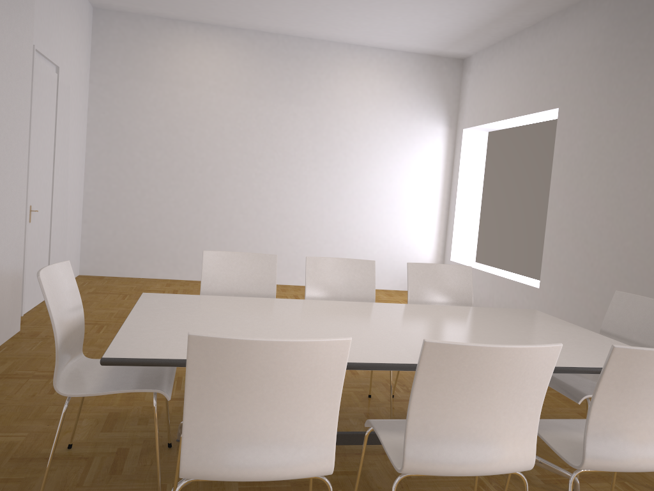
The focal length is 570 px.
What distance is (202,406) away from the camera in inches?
65.5

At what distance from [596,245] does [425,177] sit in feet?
11.4

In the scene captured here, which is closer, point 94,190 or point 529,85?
point 529,85

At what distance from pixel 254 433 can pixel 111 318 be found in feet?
13.6

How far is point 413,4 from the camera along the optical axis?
20.5 feet

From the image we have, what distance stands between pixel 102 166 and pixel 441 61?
5.01m

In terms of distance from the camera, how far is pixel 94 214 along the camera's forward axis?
7.56 m

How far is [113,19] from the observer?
7402 mm

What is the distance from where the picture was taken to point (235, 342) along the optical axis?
5.18ft

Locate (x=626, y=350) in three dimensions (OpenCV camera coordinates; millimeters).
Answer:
(985, 384, 1860)

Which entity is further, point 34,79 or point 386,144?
point 386,144

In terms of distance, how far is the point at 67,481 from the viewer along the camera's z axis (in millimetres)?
2478

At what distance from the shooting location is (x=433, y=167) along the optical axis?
8459 mm

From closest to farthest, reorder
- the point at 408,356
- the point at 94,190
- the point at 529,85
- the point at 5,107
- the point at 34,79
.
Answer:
the point at 408,356
the point at 5,107
the point at 34,79
the point at 529,85
the point at 94,190

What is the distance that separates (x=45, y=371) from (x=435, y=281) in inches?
107

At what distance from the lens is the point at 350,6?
6483mm

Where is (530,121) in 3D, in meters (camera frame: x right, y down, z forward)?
(2.52, -1.39, 7.03)

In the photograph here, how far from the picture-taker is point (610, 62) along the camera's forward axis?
5.24 m

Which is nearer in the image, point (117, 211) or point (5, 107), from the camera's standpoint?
point (5, 107)

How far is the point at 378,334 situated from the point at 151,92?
607cm

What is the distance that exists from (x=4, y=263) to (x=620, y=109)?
530 cm

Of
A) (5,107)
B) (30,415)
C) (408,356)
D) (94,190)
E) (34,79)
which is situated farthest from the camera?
(94,190)

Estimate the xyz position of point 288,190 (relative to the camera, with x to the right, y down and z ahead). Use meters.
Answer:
(-0.54, -0.62, 8.05)
